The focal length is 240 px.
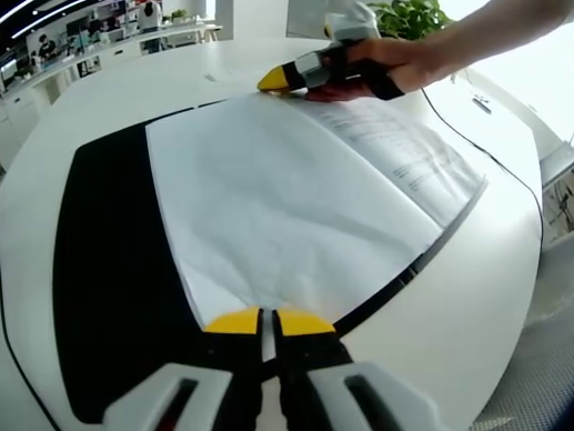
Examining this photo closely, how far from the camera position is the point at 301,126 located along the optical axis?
0.246 metres

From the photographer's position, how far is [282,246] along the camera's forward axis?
152mm

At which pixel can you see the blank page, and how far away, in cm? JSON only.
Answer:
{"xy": [287, 201], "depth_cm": 17.6}

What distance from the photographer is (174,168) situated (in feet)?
0.640

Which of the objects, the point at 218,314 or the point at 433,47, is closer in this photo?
the point at 218,314

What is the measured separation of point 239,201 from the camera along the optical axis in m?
0.174

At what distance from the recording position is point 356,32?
8.52 inches

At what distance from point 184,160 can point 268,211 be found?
102mm

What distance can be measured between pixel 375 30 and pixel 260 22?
277.7 cm

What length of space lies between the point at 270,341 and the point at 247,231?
7.5 cm

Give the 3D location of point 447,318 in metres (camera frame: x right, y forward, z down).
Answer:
(0.116, 0.126, 0.074)

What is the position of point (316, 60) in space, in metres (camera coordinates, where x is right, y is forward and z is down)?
(0.040, 0.237, -0.186)

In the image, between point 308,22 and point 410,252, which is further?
point 308,22

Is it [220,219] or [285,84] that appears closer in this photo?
[220,219]

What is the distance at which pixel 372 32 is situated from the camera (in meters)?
0.212

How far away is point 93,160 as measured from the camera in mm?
198

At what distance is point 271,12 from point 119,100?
109.57 inches

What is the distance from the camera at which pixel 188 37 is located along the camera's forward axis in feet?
8.887
